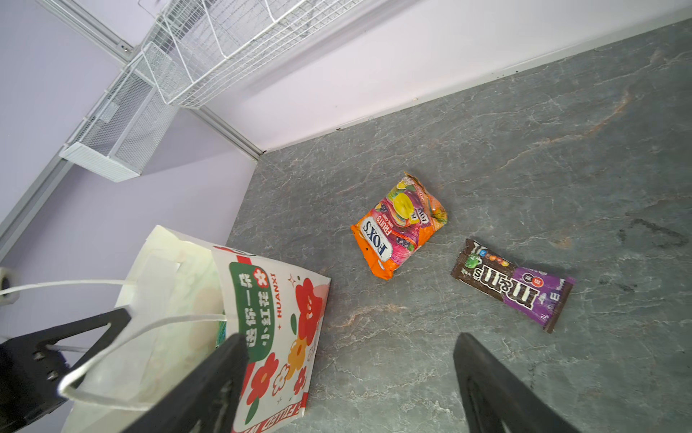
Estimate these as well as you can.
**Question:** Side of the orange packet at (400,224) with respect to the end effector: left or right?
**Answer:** right

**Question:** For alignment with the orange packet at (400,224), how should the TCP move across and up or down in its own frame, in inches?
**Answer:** right by 3.4 in and down by 4.5 in

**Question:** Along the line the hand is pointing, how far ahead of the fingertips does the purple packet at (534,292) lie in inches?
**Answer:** 5.8 in

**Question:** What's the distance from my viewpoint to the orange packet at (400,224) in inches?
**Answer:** 15.7 in

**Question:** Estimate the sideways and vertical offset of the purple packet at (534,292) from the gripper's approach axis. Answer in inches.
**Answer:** right by 8.6 in and down by 4.8 in

